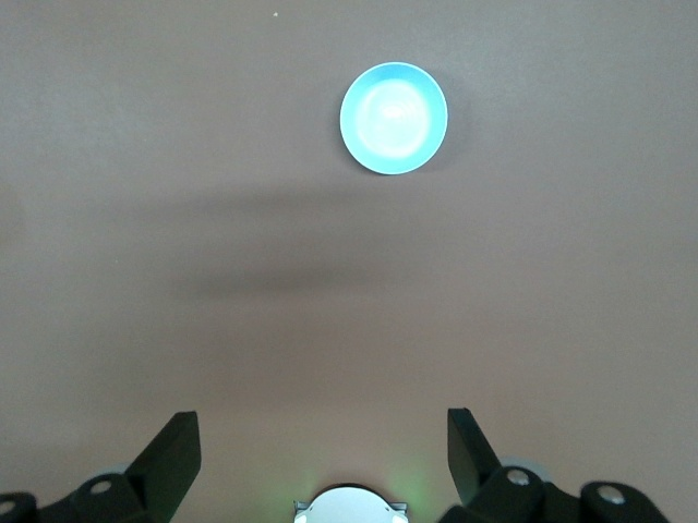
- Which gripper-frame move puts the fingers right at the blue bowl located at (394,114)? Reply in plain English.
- For the jaws to reach the blue bowl, they need to travel 7 cm to the right, 20 cm up and 37 cm forward.
